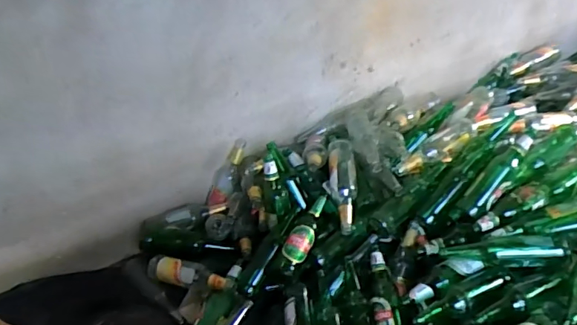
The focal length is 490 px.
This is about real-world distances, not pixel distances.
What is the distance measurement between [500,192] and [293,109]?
2.045 feet

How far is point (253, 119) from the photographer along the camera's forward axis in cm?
142.3

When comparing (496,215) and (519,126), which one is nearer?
(496,215)

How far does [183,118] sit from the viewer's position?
1.311 metres

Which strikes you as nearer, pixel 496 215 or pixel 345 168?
pixel 496 215

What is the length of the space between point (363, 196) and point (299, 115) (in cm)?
34.6

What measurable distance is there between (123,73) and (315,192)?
56.9 cm

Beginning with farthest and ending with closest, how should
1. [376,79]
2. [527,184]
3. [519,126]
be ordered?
[376,79] → [519,126] → [527,184]

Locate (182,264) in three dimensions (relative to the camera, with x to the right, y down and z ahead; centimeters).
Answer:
(-26.4, 25.3, 119.9)

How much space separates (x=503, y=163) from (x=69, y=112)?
3.448ft

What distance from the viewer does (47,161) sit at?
3.746 ft

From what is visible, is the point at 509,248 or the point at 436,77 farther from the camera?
the point at 436,77

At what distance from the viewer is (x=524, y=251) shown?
41.02 inches

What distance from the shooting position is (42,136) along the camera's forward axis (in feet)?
3.668

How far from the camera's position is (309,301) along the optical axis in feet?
3.681

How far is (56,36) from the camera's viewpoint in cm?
113.0

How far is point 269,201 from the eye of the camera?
4.067 ft

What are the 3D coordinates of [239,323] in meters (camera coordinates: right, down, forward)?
(-0.112, 0.366, 1.100)

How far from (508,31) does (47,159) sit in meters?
1.460

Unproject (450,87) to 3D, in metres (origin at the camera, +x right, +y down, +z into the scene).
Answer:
(0.540, -0.249, 1.652)

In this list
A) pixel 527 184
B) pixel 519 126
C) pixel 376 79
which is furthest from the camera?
pixel 376 79

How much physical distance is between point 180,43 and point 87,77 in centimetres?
23.8

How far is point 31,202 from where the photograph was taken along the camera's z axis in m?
1.165
